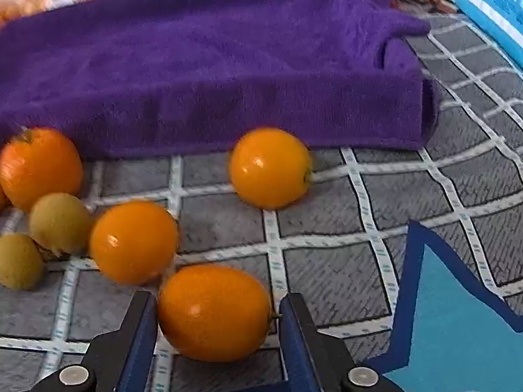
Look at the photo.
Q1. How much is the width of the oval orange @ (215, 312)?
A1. 34 millimetres.

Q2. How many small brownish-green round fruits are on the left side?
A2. Two of them

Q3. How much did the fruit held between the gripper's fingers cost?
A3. Can't tell from the photo

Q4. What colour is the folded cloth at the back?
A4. The folded cloth is purple.

